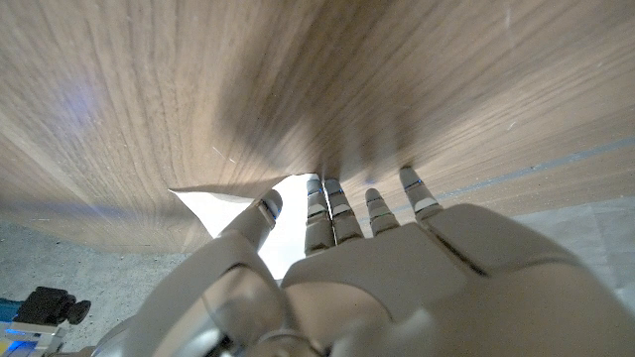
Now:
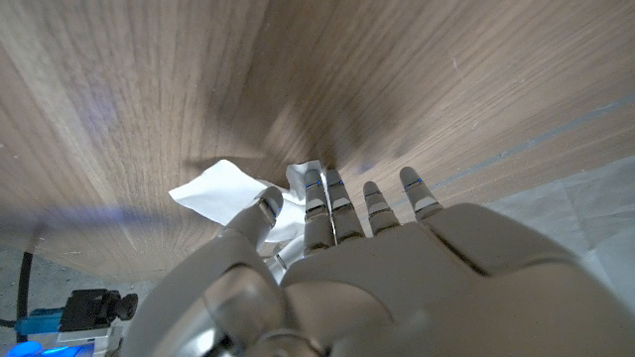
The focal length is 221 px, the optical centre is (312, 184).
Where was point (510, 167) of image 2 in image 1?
[539, 183]
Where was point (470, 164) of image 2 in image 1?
[492, 174]
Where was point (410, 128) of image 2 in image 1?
[425, 119]
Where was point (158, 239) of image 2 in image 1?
[132, 217]
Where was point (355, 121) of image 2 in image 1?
[351, 100]
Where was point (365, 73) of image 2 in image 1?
[366, 20]
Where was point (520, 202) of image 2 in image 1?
[539, 223]
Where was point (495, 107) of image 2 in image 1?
[545, 103]
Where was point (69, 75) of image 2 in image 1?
out of view
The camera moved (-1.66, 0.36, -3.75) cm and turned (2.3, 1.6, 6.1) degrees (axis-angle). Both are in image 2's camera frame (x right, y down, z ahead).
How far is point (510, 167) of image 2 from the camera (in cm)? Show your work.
Same point in image 1: (539, 183)
Lens distortion: small
With the camera's turn undone = (539, 183) rotated by (-2.3, -1.6, -6.1) degrees = (525, 169)
Disparity in x = 525 - 510 = 15 px
Pixels from centre = 525 - 312 = 213 px
Depth = (focal length * move right - pixels from centre * move ahead) / disparity = (221 * (-1.66) - 213 * (-3.75)) / 15 = (-366.86 - (-798.75)) / 15 = 431.89 / 15 = 28.8 cm
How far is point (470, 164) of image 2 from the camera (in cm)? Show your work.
Same point in image 1: (492, 174)
Lens distortion: small
With the camera's turn undone = (492, 174) rotated by (-2.3, -1.6, -6.1) degrees = (480, 165)
Disparity in x = 480 - 470 = 10 px
Pixels from centre = 480 - 312 = 168 px
Depth = (focal length * move right - pixels from centre * move ahead) / disparity = (221 * (-1.66) - 168 * (-3.75)) / 10 = (-366.86 - (-630)) / 10 = 263.14 / 10 = 26.3 cm
